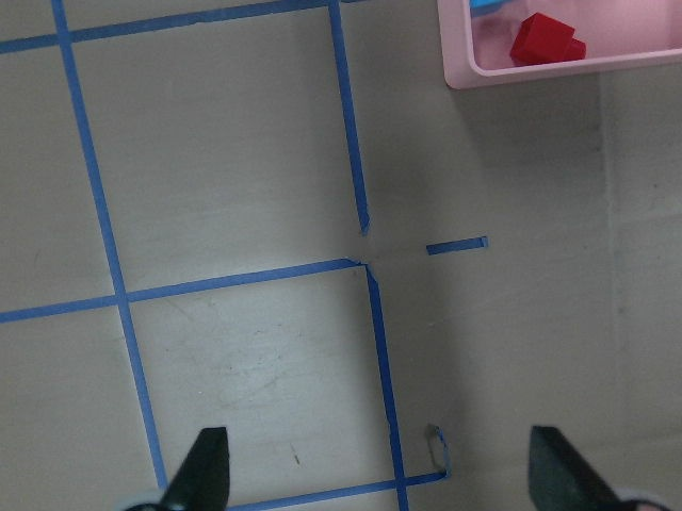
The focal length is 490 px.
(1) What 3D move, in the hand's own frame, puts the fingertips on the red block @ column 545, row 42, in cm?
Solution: 15.9 centimetres right; 21.2 centimetres up; 29.2 centimetres forward
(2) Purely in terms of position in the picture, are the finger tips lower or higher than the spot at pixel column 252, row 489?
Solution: higher
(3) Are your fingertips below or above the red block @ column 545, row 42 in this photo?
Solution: below
